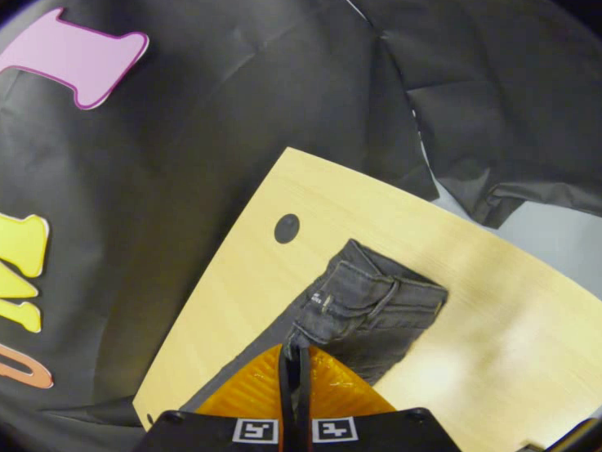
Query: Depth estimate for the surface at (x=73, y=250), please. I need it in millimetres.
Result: approximately 344 mm
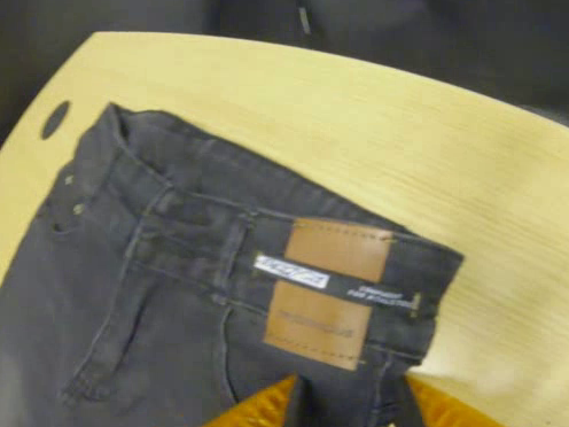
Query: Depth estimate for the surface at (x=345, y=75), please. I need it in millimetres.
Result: approximately 203 mm
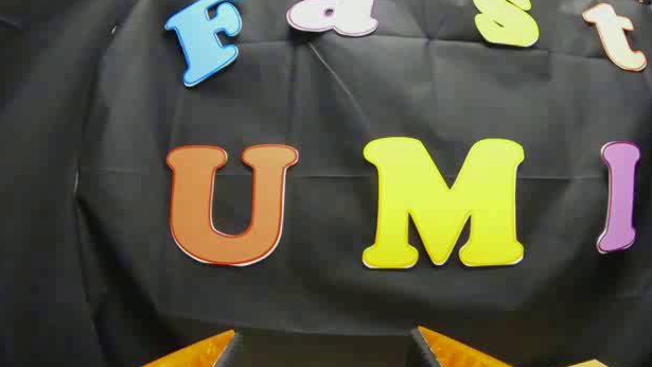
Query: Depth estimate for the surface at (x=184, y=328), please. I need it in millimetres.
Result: approximately 585 mm
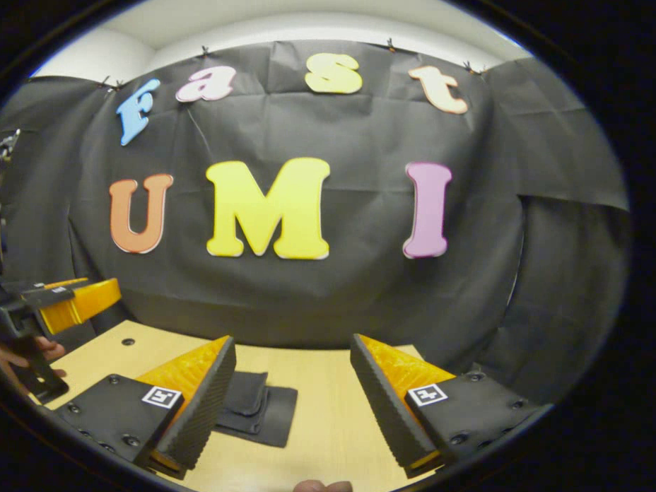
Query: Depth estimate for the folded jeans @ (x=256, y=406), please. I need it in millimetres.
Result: approximately 382 mm
